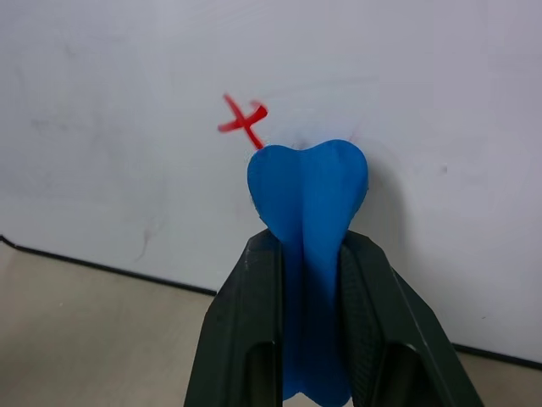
**Question:** Give me the range from the camera to the bright blue bone-shaped eraser at (308, 212). Report lengths in centimeters. A rough figure will do. Digits only.
**Answer:** 9

**Question:** how far away is the spot at (343, 331) from the camera in this shot
Report lengths in centimeters. A rough figure will do. Digits only.
**Answer:** 8

**Question:** What's the distance to the spot at (386, 86) from the camera position, in centimeters? A rough figure will do. Digits only.
**Answer:** 9

**Question:** please estimate depth for the spot at (121, 60)
Report lengths in centimeters. A rough figure will do. Digits only.
**Answer:** 11

**Question:** Is the spot at (55, 242) at less than 40 centimeters from the camera?
**Answer:** yep

